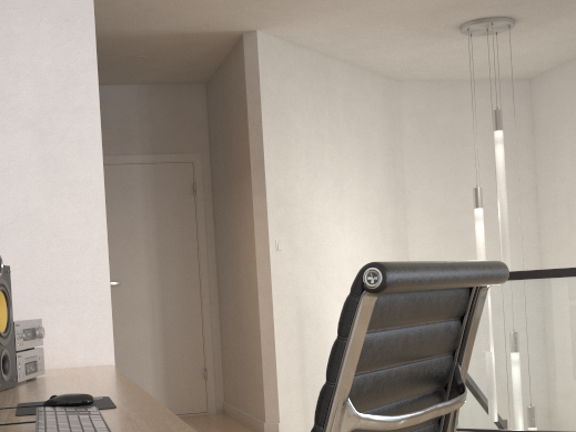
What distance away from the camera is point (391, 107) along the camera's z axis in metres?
8.40

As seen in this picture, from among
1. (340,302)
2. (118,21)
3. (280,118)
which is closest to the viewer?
(118,21)

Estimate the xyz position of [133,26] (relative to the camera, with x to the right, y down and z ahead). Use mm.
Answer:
(-981, -1199, 6325)

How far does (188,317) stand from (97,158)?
4723mm

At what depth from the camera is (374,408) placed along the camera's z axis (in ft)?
4.46

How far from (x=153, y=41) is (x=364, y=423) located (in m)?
5.77

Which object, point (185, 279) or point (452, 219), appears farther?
point (452, 219)

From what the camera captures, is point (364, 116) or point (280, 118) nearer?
point (280, 118)

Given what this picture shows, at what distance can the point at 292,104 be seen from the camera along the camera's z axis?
6.96 meters

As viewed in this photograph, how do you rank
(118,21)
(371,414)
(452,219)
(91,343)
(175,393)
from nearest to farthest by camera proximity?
(371,414)
(91,343)
(118,21)
(175,393)
(452,219)

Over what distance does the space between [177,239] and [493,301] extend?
319 centimetres

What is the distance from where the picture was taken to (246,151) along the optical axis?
6.72m

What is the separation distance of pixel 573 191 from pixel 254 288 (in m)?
3.08

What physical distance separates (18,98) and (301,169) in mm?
3829

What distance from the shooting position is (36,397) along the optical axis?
227 cm

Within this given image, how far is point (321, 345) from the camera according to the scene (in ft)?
23.0

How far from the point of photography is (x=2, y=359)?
2.53m

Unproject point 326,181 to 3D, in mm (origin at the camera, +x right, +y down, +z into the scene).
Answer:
(283, -249, 7302)

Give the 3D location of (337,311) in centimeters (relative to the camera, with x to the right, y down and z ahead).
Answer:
(37, 71, 728)

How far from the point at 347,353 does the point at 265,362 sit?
538cm

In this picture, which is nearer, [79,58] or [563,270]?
[79,58]

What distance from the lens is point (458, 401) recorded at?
1.46 m

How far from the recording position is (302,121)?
7.06 meters
